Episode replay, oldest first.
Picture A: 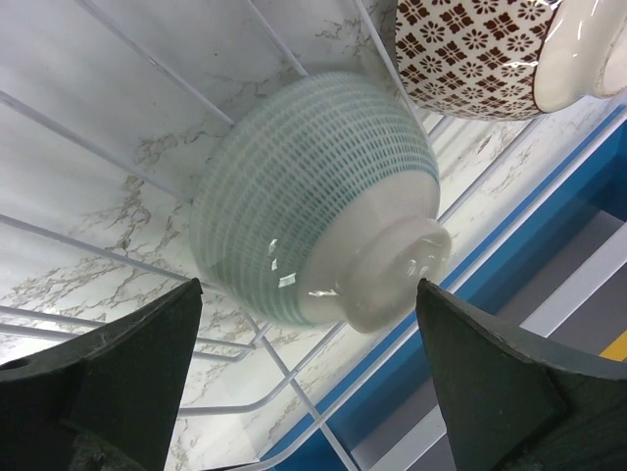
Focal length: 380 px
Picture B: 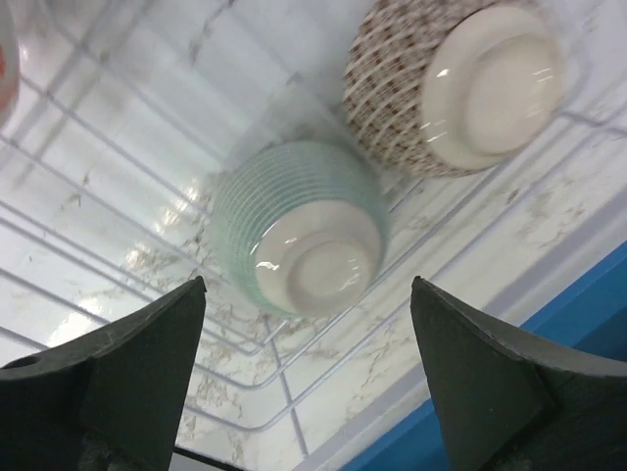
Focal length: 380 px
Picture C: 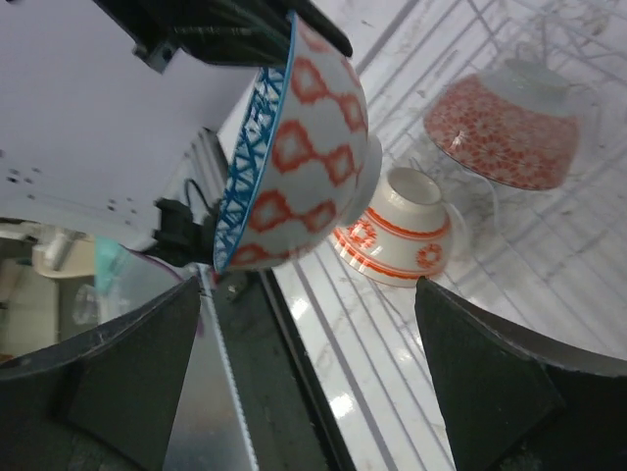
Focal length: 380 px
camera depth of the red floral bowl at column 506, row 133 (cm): 24.8
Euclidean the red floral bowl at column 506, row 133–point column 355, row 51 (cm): 35.8
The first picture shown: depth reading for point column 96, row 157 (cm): 13.4
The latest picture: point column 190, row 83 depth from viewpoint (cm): 75.0
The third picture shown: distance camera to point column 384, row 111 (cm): 47.9
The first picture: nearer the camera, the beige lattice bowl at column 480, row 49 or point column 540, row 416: point column 540, row 416
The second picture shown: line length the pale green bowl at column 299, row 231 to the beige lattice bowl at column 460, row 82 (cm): 9.9
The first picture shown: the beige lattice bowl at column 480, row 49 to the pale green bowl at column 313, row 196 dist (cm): 7.5
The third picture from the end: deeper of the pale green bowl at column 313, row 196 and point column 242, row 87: point column 242, row 87
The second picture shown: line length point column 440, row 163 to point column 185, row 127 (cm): 14.5
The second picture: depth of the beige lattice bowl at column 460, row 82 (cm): 16.8
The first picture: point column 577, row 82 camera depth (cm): 12.7
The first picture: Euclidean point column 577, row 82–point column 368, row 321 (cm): 10.7
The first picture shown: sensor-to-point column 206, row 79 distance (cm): 13.9
